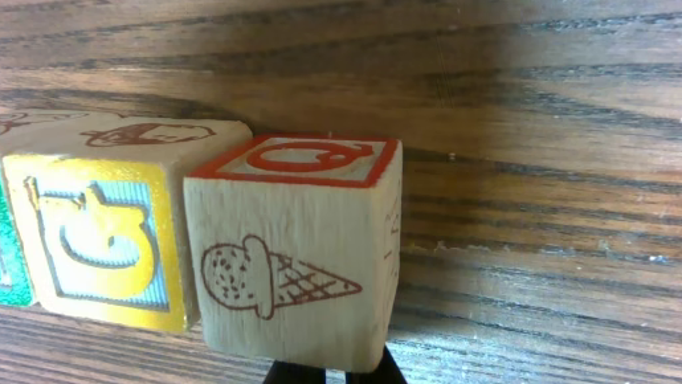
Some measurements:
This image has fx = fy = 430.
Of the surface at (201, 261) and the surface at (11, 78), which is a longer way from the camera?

the surface at (11, 78)

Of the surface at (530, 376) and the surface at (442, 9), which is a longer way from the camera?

the surface at (530, 376)

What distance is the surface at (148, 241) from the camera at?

0.067 meters

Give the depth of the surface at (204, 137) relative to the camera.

0.076 meters

